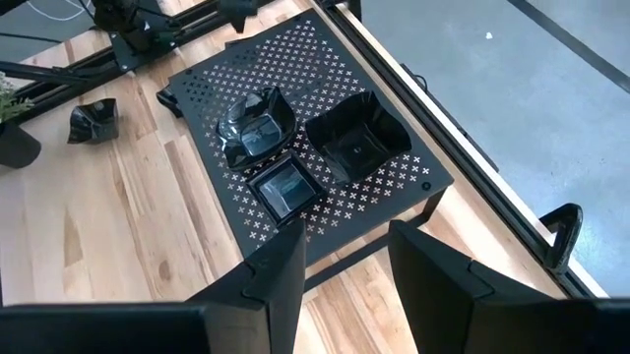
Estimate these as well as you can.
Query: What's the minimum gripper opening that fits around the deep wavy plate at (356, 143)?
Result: The physical width of the deep wavy plate at (356, 143) comes out to 8.5 centimetres.
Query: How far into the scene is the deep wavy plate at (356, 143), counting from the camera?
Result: Along the camera's viewing axis, the deep wavy plate at (356, 143) is 35.5 centimetres out.
